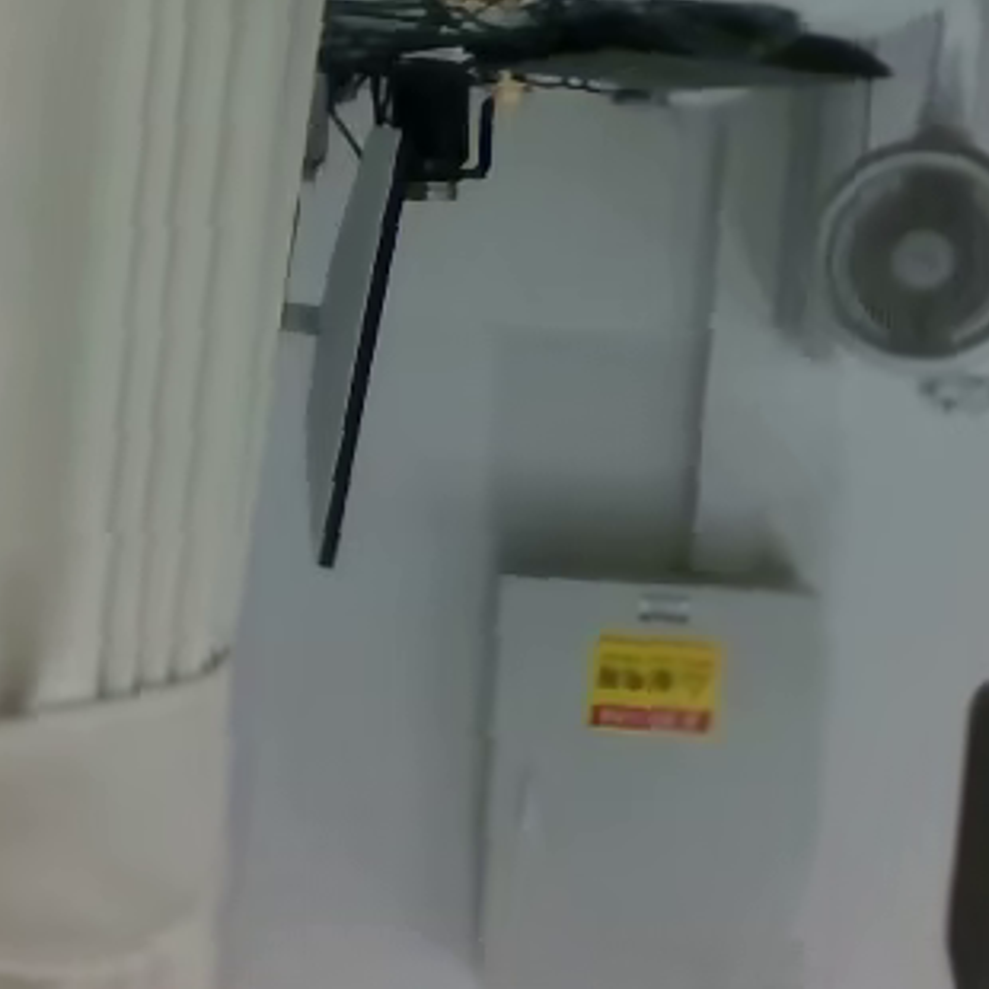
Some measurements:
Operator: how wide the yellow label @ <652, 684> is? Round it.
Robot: Approx. 23 cm
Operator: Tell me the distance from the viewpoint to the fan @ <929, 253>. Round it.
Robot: Approx. 313 cm
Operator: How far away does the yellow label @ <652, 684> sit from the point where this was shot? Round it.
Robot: Approx. 357 cm
